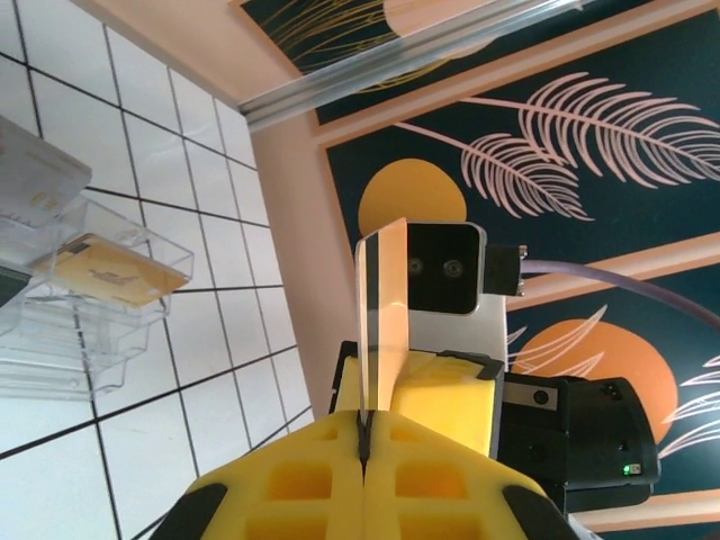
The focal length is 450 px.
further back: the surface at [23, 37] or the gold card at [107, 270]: the surface at [23, 37]
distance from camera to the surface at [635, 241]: 653mm
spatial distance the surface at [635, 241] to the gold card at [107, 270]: 681mm
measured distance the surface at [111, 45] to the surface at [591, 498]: 590mm
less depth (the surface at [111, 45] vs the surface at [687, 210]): the surface at [111, 45]
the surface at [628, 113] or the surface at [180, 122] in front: the surface at [180, 122]
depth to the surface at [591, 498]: 244mm
